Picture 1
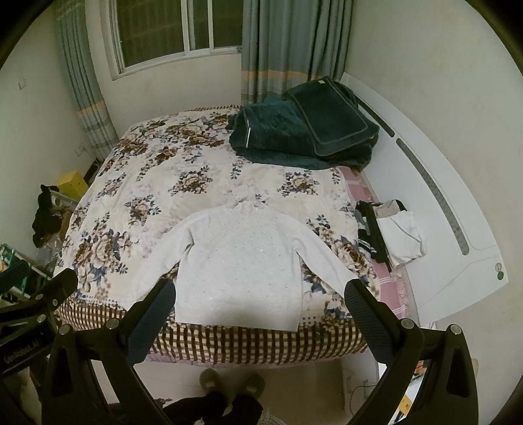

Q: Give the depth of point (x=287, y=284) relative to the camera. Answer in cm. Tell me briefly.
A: 72.1 centimetres.
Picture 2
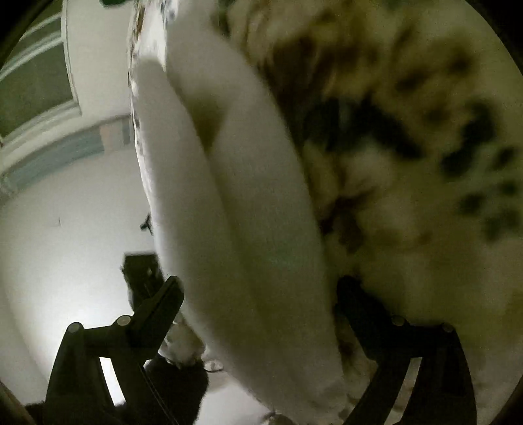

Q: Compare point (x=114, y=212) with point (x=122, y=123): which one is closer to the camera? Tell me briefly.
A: Point (x=122, y=123) is in front.
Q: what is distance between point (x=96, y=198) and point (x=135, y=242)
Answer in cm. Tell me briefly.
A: It's about 67.2 centimetres.
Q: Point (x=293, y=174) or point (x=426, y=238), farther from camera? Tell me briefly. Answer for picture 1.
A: Point (x=293, y=174) is farther.
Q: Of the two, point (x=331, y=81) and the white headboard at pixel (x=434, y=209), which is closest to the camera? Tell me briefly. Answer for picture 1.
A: The white headboard at pixel (x=434, y=209) sits closer.
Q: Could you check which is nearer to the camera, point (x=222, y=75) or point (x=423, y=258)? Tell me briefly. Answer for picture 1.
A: Should be point (x=423, y=258).
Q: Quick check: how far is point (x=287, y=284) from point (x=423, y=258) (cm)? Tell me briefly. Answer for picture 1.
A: Roughly 63.3 centimetres.
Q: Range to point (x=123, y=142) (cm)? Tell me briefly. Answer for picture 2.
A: That's 163.8 centimetres.
